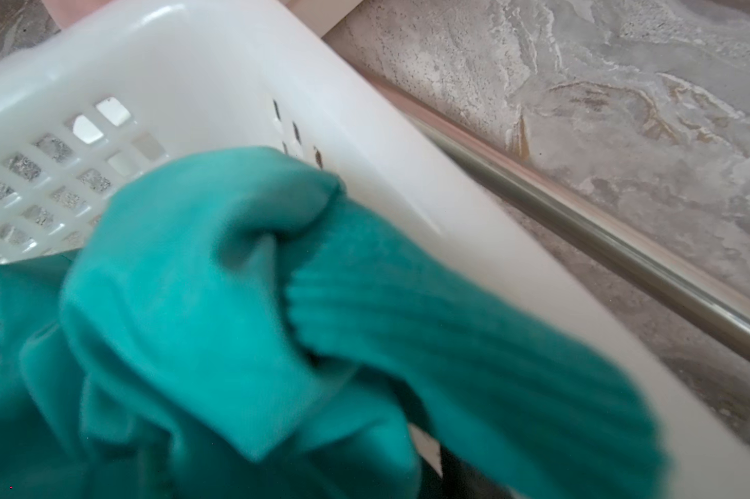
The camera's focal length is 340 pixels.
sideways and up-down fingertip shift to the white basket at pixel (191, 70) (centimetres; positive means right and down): (-5.9, -8.6)
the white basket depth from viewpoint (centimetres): 11.2
